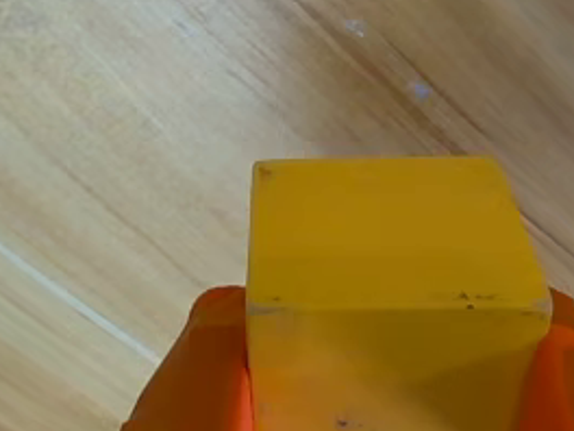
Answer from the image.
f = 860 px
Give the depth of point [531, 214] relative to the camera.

0.197 m

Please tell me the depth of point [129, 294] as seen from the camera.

0.219 m

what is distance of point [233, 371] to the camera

0.120 m

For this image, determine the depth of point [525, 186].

0.193 m

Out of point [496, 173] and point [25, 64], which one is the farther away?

point [25, 64]

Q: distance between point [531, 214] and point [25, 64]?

0.119 m

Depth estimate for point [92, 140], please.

0.199 m

